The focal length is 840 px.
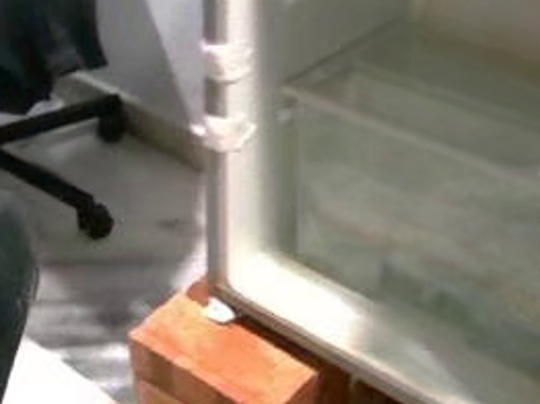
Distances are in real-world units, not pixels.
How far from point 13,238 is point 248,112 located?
0.744 meters

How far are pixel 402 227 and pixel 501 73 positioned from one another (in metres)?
0.216

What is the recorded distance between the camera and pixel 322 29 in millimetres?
875

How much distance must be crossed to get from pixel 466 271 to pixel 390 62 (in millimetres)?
258

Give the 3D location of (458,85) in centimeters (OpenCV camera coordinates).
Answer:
(19.8, -12.5, 89.6)

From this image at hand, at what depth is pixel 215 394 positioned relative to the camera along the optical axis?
0.873 meters

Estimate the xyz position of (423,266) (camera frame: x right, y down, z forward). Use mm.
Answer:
(152, 64, 851)

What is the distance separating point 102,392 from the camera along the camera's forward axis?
1087 millimetres

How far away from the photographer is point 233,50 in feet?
2.566

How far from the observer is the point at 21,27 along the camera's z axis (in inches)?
41.25

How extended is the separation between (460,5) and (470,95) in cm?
13.3

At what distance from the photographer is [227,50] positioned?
0.778 metres

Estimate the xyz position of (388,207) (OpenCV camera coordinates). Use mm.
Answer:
(116, 4, 841)

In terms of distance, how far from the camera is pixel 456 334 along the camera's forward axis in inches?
33.93

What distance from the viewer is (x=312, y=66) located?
34.93 inches

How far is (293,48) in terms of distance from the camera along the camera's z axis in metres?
0.851
